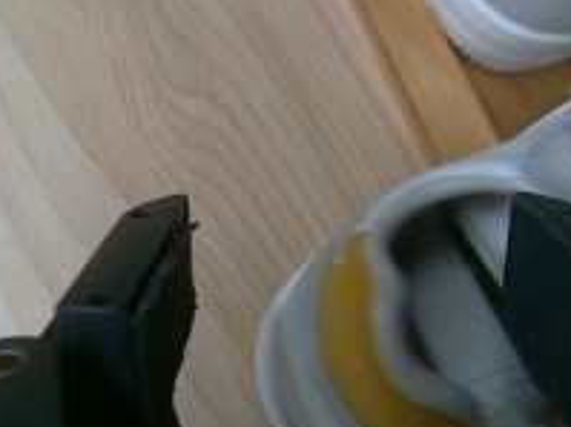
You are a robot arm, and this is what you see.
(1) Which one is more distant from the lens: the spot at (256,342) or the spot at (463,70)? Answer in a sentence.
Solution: The spot at (463,70), it's more distant.
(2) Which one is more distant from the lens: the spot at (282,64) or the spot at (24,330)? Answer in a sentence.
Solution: The spot at (282,64), it's more distant.
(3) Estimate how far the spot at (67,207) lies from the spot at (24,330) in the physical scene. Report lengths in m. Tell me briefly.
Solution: ~0.034 m
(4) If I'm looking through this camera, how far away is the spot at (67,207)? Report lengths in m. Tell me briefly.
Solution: 0.172 m from the camera.
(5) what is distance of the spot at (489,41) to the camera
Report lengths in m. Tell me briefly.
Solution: 0.189 m.
